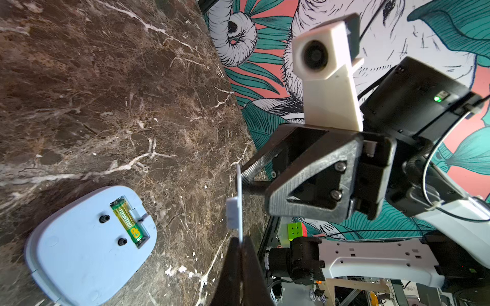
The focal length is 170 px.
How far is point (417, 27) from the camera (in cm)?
44.8
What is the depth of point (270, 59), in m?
0.612
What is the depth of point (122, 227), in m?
0.184
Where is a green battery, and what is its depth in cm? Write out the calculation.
Position in the image: (128, 224)
Edge pixels: (116, 199), (143, 243)
Apparent size = sqrt((143 - 116)**2 + (243 - 199)**2) = 52 px
True size ~ 5.7 cm
Distance from the camera = focal length * true size / apparent size = 170 * 5.7 / 52 = 18.6 cm
